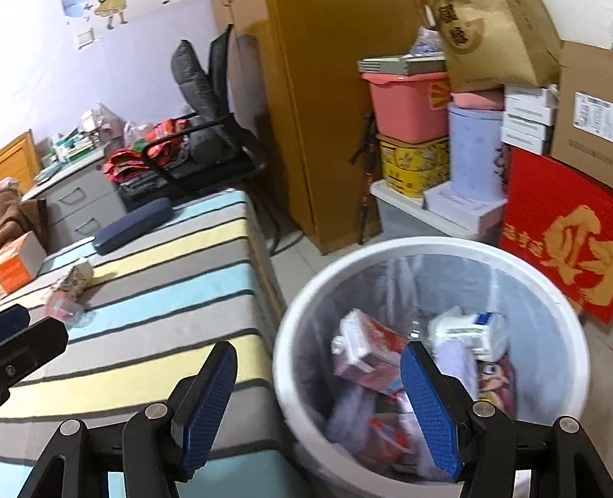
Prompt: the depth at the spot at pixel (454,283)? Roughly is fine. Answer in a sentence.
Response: From the lens, the spot at pixel (454,283) is about 295 mm away.

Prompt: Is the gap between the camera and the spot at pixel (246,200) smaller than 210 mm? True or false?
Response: false

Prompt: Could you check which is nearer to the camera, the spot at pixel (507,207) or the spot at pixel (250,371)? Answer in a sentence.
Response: Of the two, the spot at pixel (507,207) and the spot at pixel (250,371), the one nearest the camera is the spot at pixel (250,371).

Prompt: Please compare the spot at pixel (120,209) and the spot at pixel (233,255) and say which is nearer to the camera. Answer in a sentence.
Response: Between the spot at pixel (120,209) and the spot at pixel (233,255), the one closer to the camera is the spot at pixel (233,255).

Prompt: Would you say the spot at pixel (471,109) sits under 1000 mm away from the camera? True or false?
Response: true

